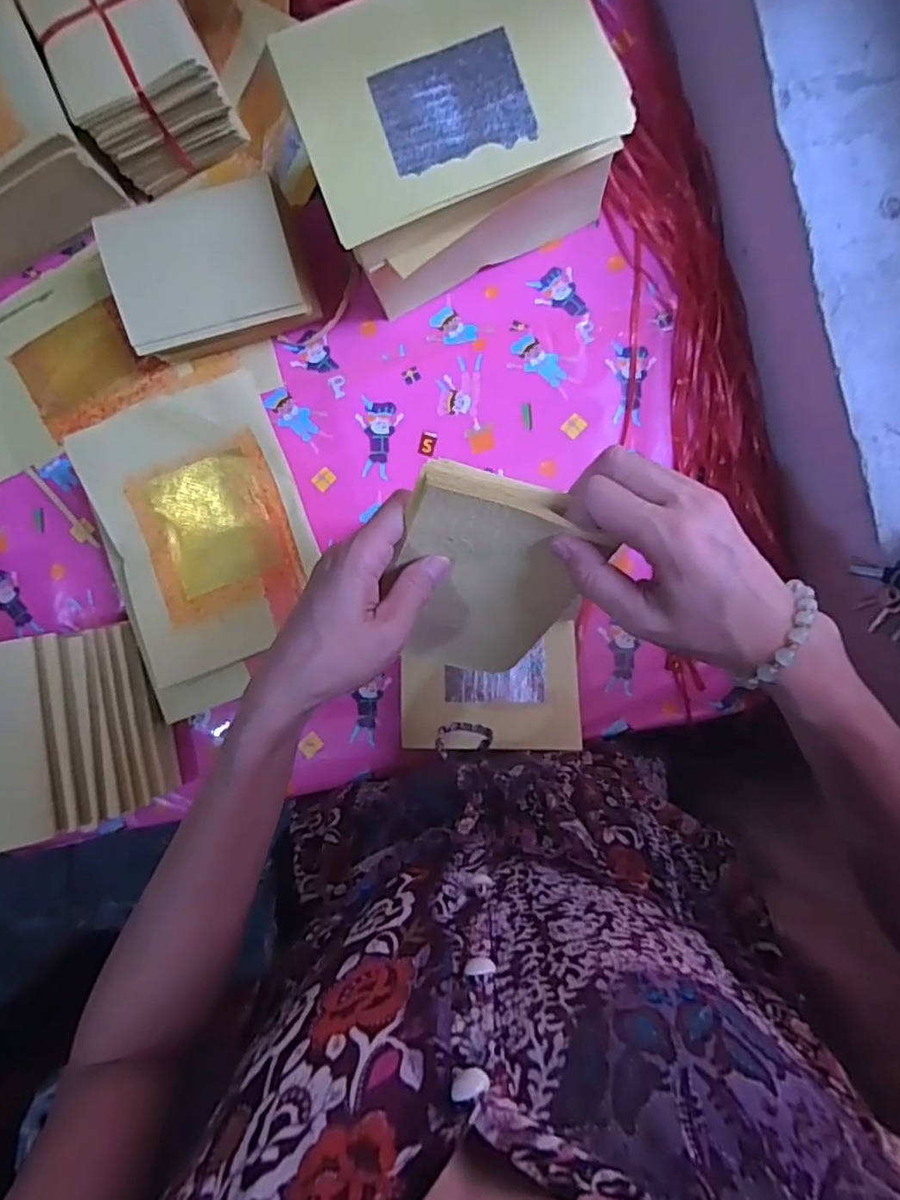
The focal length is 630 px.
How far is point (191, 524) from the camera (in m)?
0.531
